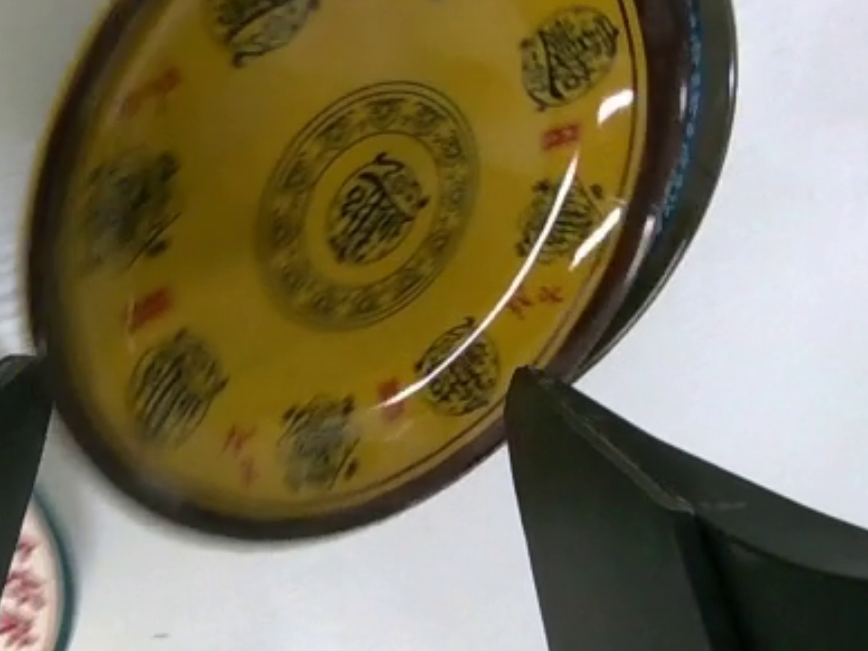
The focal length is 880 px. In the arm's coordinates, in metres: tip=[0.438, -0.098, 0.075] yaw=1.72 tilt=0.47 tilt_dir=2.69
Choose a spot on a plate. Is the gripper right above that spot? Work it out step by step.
Plate: pixel (359, 173)
Going straight down, the gripper lands at: (232, 291)
Gap right in the image ≈ 0.027 m
Gap up in the image ≈ 0.021 m
Image right, in the arm's axes = (cos(yaw), sin(yaw)) = (cos(1.72), sin(1.72)) = (-0.149, 0.989)
Image up, in the arm's axes = (-sin(yaw), cos(yaw)) = (-0.989, -0.149)
Move = gap right · image right + gap up · image up = 0.027 · (-0.149, 0.989) + 0.021 · (-0.989, -0.149) = (-0.025, 0.024) m
New position = tip + move = (0.438, -0.098) + (-0.025, 0.024) = (0.413, -0.074) m
Length of the move = √((-0.025)² + 0.024²) = 0.035 m
Lined up (within 0.02 m)? 0.035 ≥ 0.02, so no
